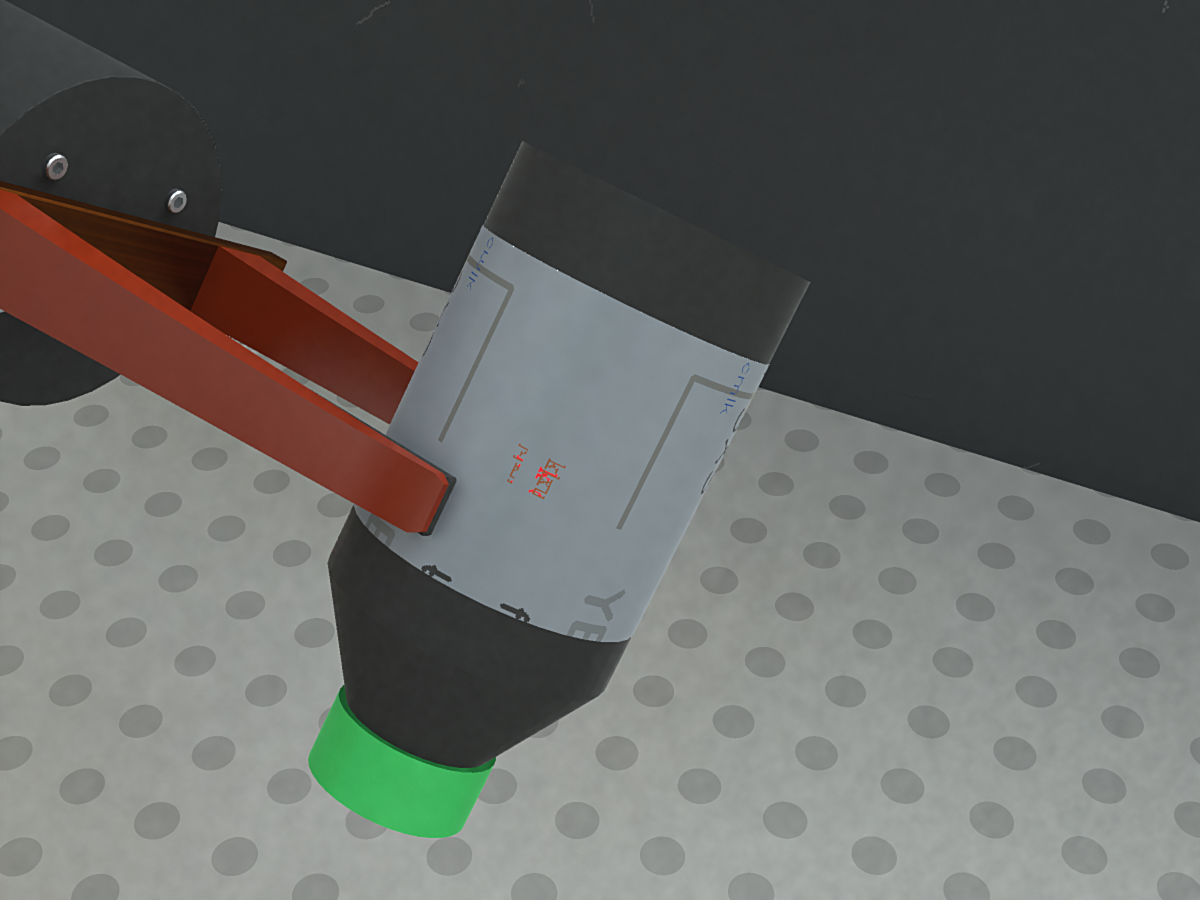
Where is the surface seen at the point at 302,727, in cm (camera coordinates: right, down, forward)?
(-8.6, 8.0, 45.0)

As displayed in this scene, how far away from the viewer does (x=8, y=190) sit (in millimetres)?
275

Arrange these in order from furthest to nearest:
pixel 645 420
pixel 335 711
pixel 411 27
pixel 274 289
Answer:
pixel 411 27 → pixel 274 289 → pixel 335 711 → pixel 645 420

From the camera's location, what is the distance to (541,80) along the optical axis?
21.02 inches

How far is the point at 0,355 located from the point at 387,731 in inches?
4.43

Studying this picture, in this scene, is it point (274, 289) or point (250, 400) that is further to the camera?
point (274, 289)

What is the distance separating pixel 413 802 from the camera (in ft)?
0.848

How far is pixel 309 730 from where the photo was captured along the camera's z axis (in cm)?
44.9

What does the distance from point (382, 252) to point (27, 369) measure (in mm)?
317

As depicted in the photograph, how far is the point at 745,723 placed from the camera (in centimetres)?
45.4

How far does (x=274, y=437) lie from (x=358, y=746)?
55mm

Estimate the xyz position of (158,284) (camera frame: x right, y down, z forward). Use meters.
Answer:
(-0.091, -0.034, 0.319)

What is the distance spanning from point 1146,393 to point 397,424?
32.6 centimetres

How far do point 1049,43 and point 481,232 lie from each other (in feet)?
0.853

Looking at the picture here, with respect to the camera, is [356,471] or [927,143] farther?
[927,143]

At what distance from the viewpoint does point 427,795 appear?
0.849 feet

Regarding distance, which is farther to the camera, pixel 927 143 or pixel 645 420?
pixel 927 143

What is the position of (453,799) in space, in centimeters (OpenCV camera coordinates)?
(-2.5, 5.9, 26.2)

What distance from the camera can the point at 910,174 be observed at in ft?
1.617

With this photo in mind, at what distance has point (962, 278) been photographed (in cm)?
50.7

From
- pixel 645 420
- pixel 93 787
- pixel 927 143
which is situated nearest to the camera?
pixel 645 420

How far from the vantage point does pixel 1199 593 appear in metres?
0.498
